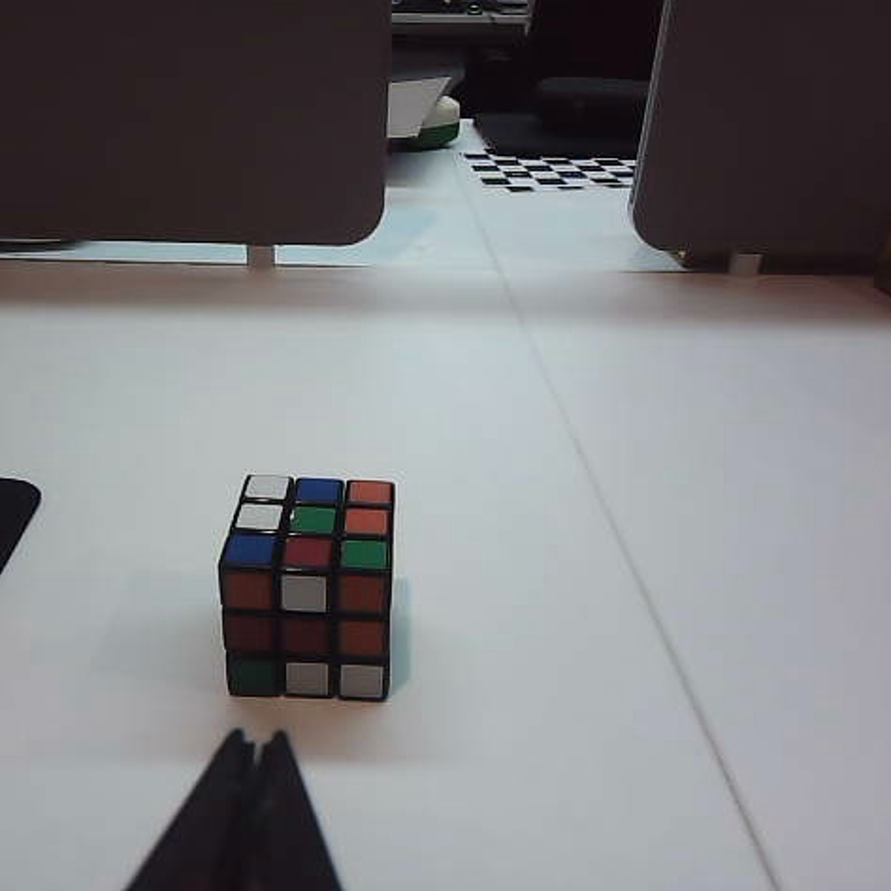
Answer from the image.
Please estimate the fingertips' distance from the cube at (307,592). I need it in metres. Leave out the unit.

0.185

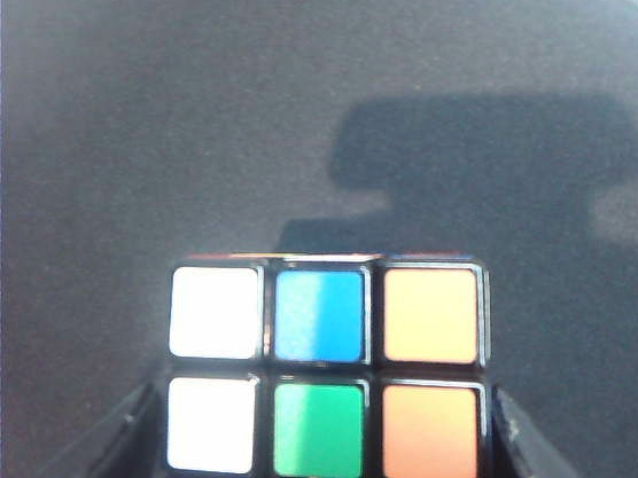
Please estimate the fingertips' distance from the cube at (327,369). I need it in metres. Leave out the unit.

0.011

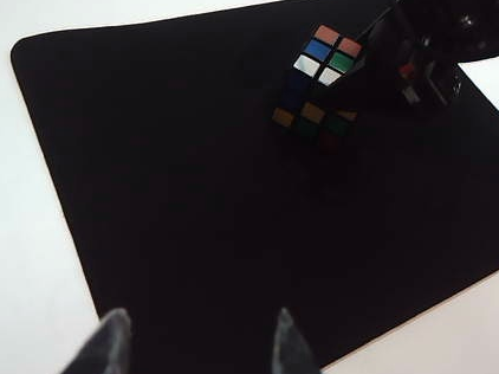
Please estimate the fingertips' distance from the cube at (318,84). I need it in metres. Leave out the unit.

0.281

